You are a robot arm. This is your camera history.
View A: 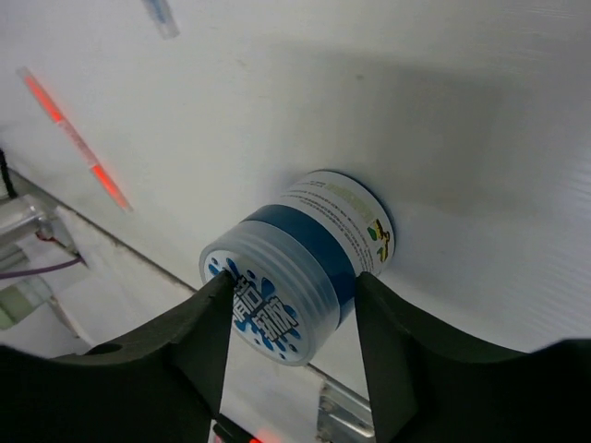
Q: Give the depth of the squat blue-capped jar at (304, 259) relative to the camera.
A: From the lens, the squat blue-capped jar at (304, 259) is about 130mm away.
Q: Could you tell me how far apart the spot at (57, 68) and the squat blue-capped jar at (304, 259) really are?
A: Measured point to point, the spot at (57, 68) and the squat blue-capped jar at (304, 259) are 280mm apart.
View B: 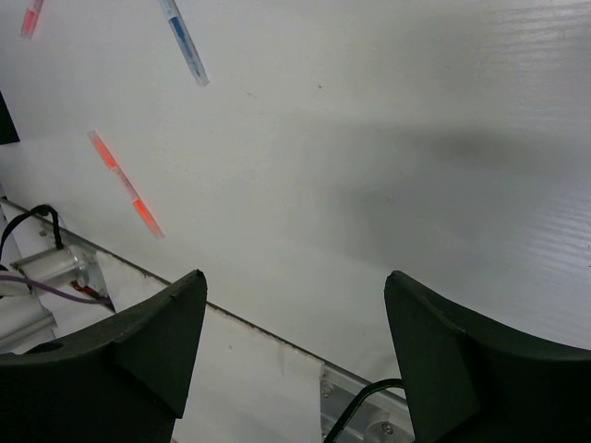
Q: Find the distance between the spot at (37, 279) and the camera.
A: The spot at (37, 279) appears at a camera distance of 557mm.
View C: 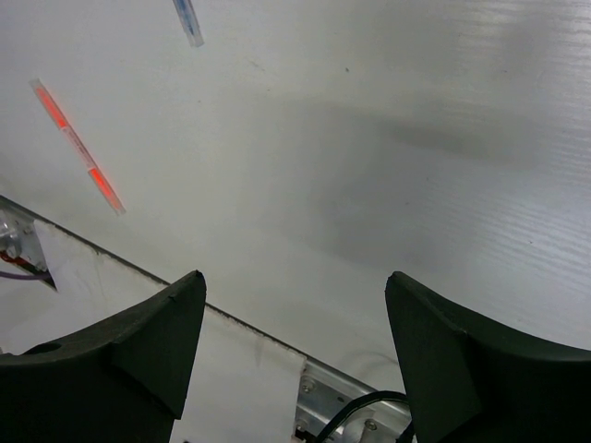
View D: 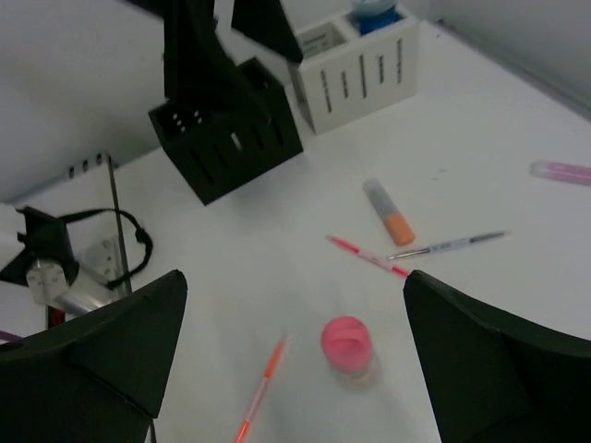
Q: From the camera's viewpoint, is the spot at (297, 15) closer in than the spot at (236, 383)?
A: No
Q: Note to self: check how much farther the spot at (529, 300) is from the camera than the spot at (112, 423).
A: Along the depth axis, the spot at (529, 300) lies beyond the spot at (112, 423) by 309mm.
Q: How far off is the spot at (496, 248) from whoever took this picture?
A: The z-distance from the camera to the spot at (496, 248) is 440mm.
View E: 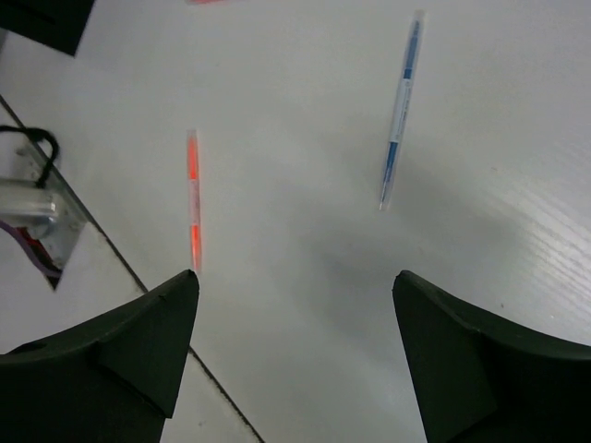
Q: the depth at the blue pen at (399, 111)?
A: The photo places the blue pen at (399, 111) at a depth of 281mm.
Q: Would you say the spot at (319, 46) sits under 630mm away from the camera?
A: Yes
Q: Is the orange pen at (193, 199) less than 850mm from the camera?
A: Yes
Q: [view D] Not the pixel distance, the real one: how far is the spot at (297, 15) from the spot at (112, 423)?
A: The actual distance between the spot at (297, 15) and the spot at (112, 423) is close to 785mm.
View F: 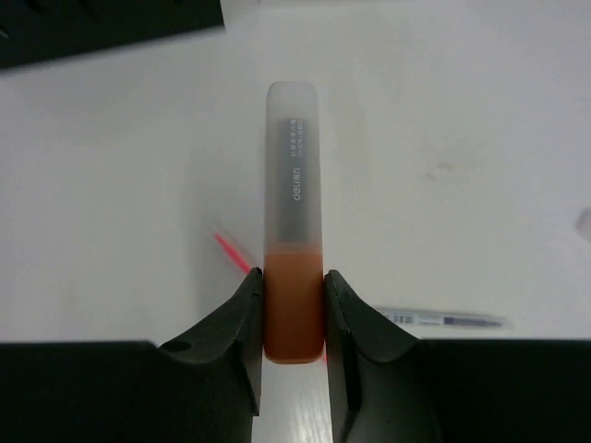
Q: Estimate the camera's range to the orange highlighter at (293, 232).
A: The distance from the camera to the orange highlighter at (293, 232) comes out to 141mm.
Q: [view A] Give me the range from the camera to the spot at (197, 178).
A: The distance from the camera to the spot at (197, 178) comes out to 251mm.
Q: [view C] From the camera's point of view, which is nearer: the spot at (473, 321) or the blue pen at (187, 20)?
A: Between the spot at (473, 321) and the blue pen at (187, 20), the lens is nearest to the spot at (473, 321).
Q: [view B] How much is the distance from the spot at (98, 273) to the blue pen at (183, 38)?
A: The distance separating the spot at (98, 273) and the blue pen at (183, 38) is roughly 434mm.
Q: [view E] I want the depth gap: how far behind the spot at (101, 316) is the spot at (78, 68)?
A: From the camera, the spot at (78, 68) is more distant than the spot at (101, 316) by 397mm.
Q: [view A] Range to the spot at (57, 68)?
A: The photo places the spot at (57, 68) at a depth of 281mm.
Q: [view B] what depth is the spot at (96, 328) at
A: The spot at (96, 328) is at a depth of 89mm.
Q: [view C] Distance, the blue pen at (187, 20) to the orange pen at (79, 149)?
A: The actual distance between the blue pen at (187, 20) and the orange pen at (79, 149) is close to 199mm.
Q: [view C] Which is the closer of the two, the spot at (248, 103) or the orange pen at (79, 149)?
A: Of the spot at (248, 103) and the orange pen at (79, 149), the lower depth value goes to the spot at (248, 103).
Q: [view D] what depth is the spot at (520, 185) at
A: The range from the camera to the spot at (520, 185) is 481mm.
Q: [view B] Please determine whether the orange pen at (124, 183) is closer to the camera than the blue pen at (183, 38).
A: No
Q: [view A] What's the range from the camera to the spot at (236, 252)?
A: The z-distance from the camera to the spot at (236, 252) is 131mm.
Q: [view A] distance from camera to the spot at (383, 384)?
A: The spot at (383, 384) lies at roughly 104mm from the camera.
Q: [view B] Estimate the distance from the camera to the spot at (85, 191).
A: The distance from the camera to the spot at (85, 191) comes out to 507mm.
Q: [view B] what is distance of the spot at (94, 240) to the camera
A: The distance from the camera to the spot at (94, 240) is 553mm.
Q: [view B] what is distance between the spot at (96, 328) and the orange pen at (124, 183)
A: The distance separating the spot at (96, 328) and the orange pen at (124, 183) is roughly 380mm.
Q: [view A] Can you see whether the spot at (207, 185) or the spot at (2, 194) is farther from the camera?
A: Of the spot at (207, 185) and the spot at (2, 194), the one farther from the camera is the spot at (2, 194).
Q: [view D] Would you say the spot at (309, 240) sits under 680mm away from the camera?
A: Yes
